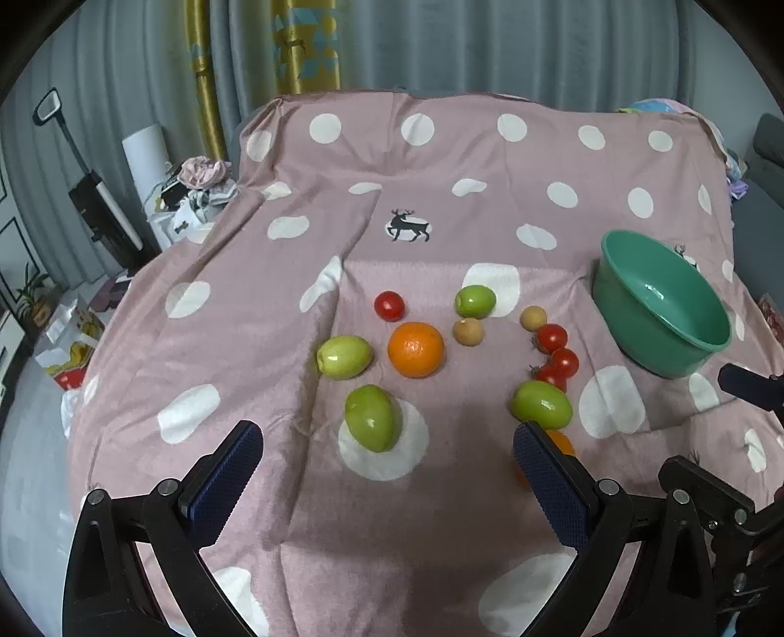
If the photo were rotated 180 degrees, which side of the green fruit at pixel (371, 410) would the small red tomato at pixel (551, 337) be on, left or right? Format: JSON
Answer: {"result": "left"}
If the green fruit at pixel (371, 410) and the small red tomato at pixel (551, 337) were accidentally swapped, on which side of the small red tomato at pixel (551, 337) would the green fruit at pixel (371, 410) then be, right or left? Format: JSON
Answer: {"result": "right"}
